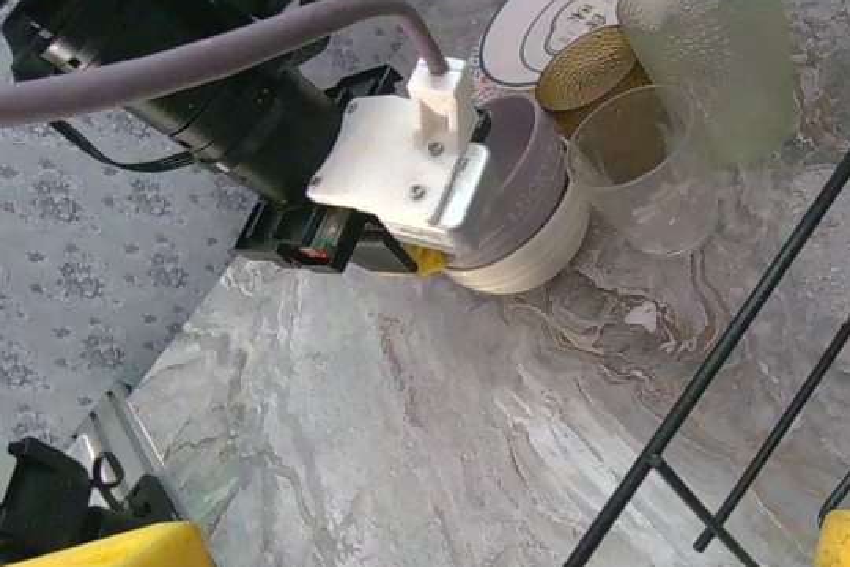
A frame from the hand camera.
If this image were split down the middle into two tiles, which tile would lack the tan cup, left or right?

left

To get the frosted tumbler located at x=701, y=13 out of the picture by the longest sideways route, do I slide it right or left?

left

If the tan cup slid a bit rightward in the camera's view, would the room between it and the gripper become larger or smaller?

larger

